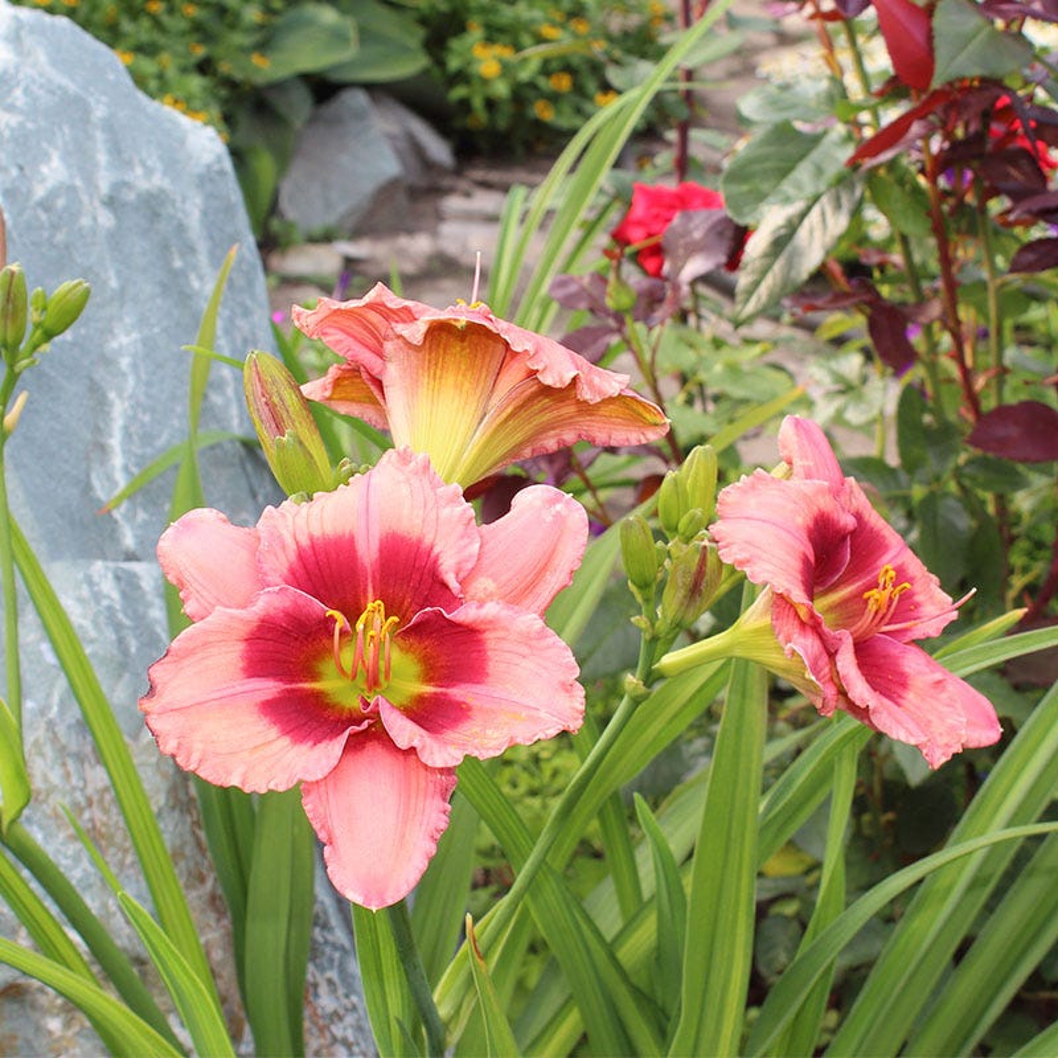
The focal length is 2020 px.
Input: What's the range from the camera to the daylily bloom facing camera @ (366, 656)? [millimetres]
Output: 551 mm
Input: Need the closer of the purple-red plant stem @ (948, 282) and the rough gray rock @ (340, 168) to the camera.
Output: the purple-red plant stem
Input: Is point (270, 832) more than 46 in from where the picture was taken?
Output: no
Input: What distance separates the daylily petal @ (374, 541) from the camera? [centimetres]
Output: 55.7 cm
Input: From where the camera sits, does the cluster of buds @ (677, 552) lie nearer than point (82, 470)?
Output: yes
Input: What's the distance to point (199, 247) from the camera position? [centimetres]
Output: 97.8 cm
